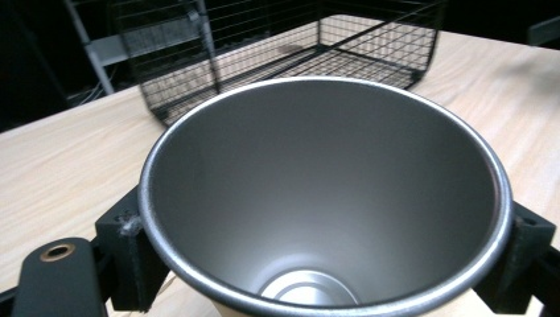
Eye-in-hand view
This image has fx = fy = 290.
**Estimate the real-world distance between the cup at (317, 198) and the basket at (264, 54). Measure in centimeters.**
45.4 centimeters

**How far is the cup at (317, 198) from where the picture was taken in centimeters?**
11.6 centimeters

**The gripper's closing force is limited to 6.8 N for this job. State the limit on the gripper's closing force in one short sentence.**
The closing force is limited to 6.8 N.

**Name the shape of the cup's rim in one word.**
Round

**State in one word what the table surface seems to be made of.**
Wood

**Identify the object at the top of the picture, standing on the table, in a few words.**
A black wire basket

